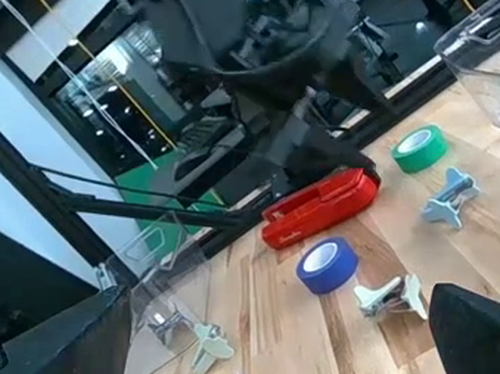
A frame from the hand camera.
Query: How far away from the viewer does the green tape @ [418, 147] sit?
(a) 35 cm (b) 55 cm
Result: (b) 55 cm
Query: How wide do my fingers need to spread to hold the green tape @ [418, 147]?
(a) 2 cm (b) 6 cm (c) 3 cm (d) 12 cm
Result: (b) 6 cm
